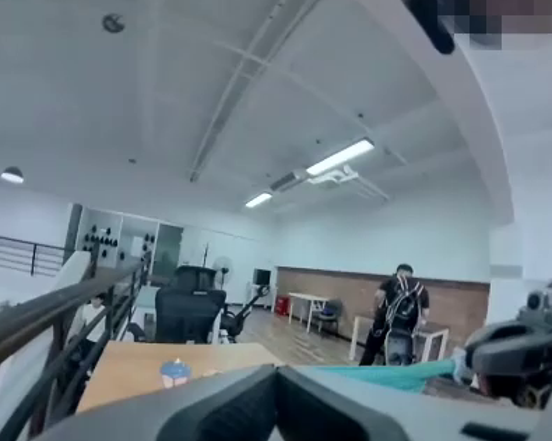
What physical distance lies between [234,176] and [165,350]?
4.90 metres

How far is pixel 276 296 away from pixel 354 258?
2.70 meters

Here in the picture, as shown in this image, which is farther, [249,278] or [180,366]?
[249,278]

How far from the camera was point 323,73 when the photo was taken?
7.383 feet

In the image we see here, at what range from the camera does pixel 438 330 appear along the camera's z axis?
6.827 ft

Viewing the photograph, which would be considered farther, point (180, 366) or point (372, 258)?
point (372, 258)

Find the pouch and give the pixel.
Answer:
[390,377]

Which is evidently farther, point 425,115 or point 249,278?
point 249,278

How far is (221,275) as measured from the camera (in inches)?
213.12

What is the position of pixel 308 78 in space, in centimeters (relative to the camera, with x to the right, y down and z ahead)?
(37.6, -172.1, 237.1)

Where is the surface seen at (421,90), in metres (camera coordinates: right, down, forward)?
(1.656, -1.594, 2.057)

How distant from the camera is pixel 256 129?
137.07 inches

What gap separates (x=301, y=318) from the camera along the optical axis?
15.072 feet

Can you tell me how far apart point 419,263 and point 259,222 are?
4.28m

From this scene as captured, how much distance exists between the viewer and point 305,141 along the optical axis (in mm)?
3632

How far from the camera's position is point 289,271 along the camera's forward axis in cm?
554.1

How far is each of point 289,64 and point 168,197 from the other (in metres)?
4.53

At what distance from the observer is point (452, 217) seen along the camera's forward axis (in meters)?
2.76
